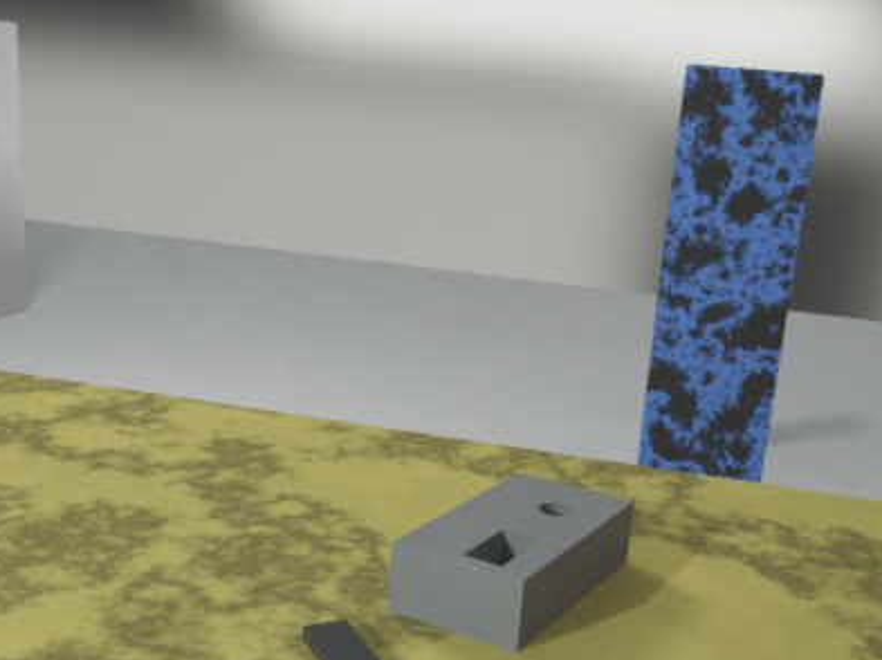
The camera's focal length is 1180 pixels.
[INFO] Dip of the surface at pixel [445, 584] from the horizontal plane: 90 degrees
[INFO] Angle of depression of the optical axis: 13 degrees
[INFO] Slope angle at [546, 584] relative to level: 90 degrees
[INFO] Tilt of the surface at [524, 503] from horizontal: 0 degrees
